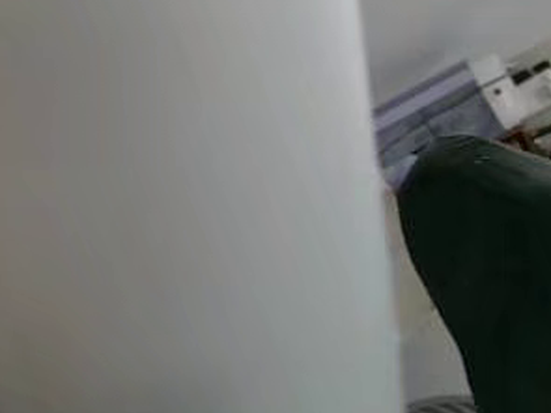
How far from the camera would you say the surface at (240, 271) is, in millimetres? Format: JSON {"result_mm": 56}
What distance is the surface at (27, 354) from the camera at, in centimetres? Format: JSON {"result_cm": 5.7}
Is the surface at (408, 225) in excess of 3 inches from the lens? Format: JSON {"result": true}
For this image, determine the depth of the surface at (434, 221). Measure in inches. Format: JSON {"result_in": 3.6}
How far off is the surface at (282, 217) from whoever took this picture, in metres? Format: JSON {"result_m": 0.057}
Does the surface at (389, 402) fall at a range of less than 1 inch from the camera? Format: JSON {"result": false}
